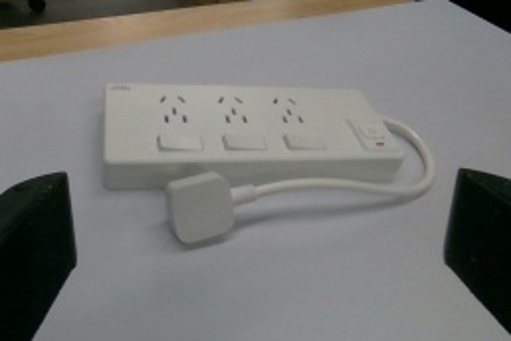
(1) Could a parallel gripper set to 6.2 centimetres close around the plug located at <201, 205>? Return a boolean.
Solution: True
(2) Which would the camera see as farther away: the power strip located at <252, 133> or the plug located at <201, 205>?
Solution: Looking at the power strip located at <252, 133> and the plug located at <201, 205>, the one further back is the power strip.
